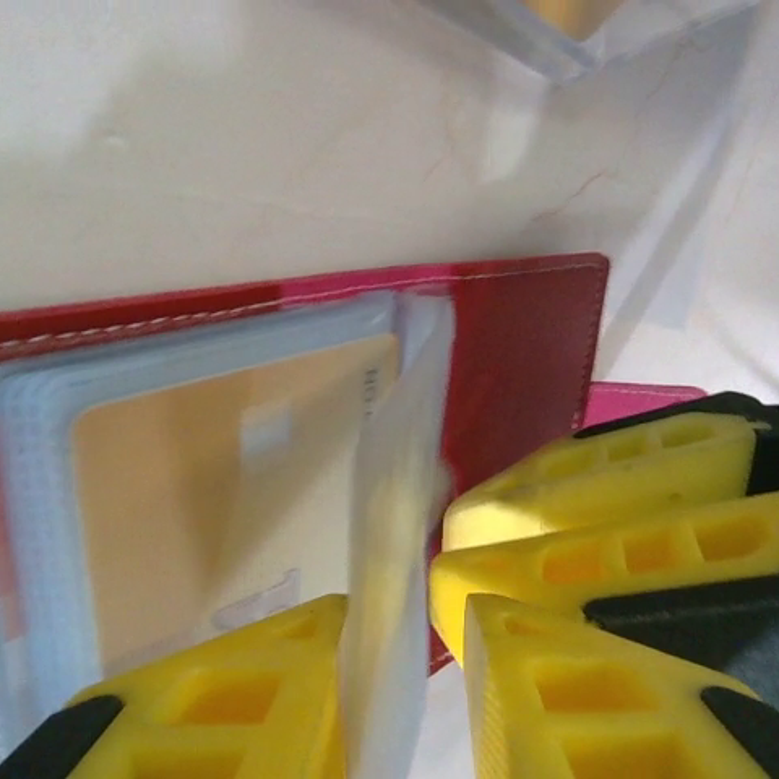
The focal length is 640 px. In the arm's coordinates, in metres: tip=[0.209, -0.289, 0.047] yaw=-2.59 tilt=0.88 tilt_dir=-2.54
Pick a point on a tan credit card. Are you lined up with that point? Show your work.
Tan credit card: at (187, 503)
Going straight down, the gripper lands at: (315, 569)
Offset right in the picture ≈ -0.021 m
Offset up in the picture ≈ 0.023 m
Picture right, in the arm's axes = (cos(yaw), sin(yaw)) = (cos(-2.59), sin(-2.59)) = (-0.852, -0.524)
Picture up, in the arm's axes = (-sin(yaw), cos(yaw)) = (0.524, -0.852)
Move = offset right * picture right + offset up * picture up = -0.021 * (-0.852, -0.524) + 0.023 * (0.524, -0.852) = (0.030, -0.009) m
Target = tip + move = (0.209, -0.289) + (0.030, -0.009) = (0.239, -0.298) m
Length of the move = sqrt(0.030^2 + (-0.009)^2) = 0.031 m
Lined up (within 0.02 m)? 0.031 >= 0.02, so no
